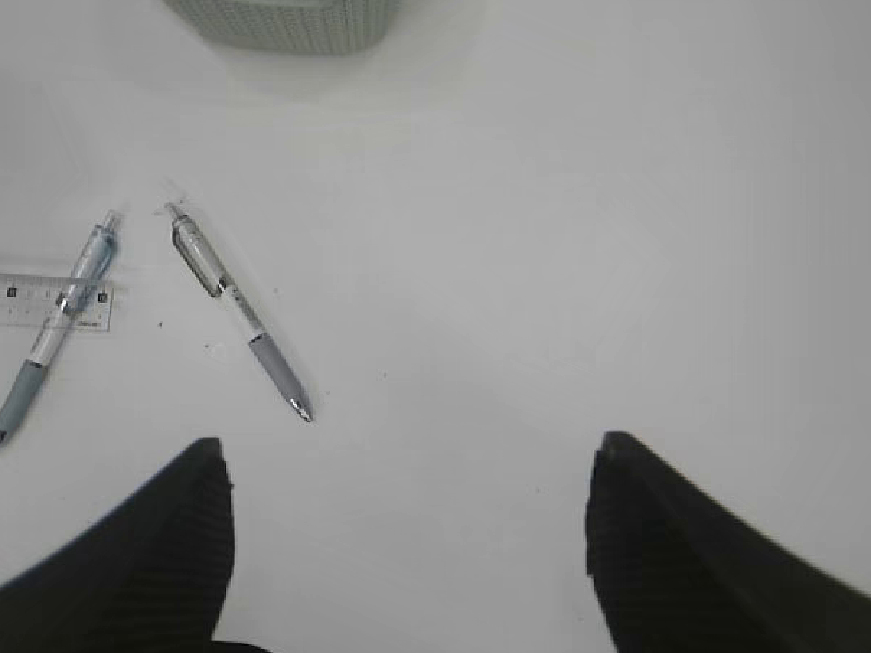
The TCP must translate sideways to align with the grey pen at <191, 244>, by 0.118 metres left.
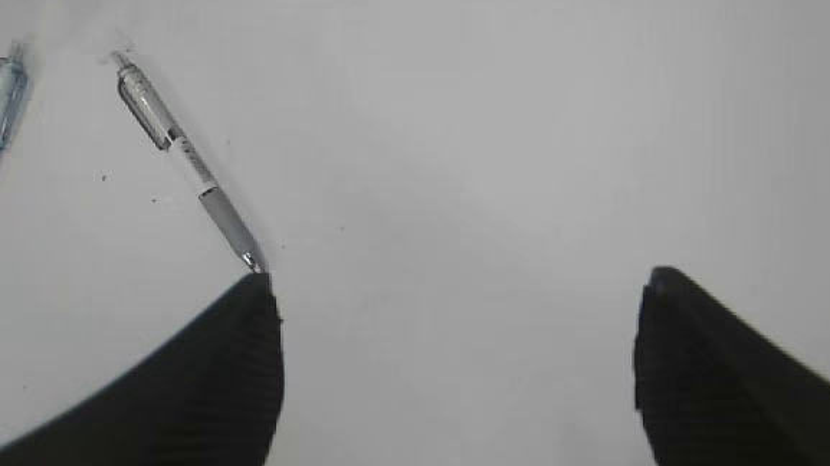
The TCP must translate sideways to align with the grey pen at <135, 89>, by 0.171 metres left.
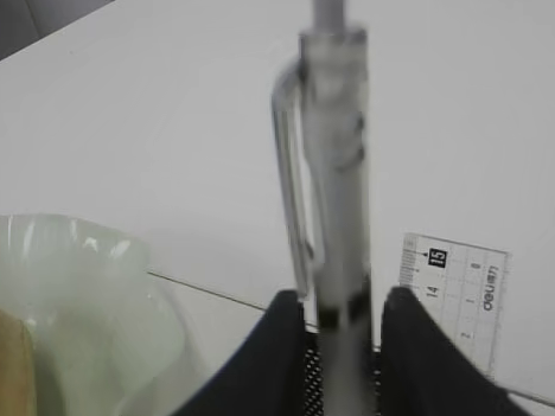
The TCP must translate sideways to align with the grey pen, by 0.002 metres left.
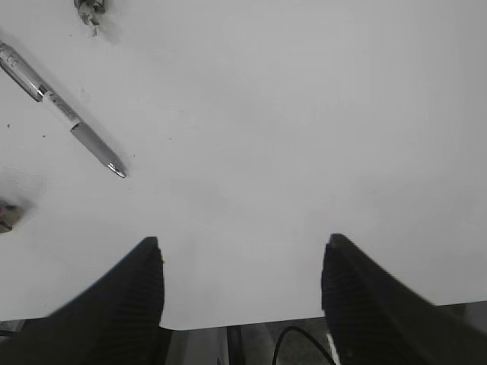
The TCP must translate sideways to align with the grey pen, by 0.174 metres left.
